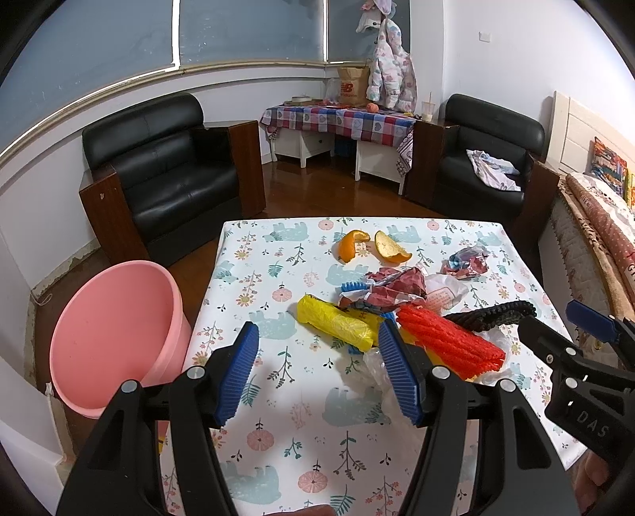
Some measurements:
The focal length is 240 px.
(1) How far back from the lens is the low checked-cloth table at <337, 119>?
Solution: roughly 148.1cm
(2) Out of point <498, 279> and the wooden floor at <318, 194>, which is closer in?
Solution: point <498, 279>
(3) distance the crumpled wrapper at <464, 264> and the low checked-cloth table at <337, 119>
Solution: roughly 154.5cm
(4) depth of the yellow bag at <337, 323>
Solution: roughly 22.2cm
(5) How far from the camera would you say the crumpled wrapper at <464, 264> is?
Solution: roughly 29.3cm
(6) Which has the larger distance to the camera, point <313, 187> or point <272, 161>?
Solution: point <272, 161>
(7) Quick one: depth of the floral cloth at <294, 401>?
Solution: roughly 19.1cm
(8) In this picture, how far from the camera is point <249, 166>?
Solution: roughly 113.8cm
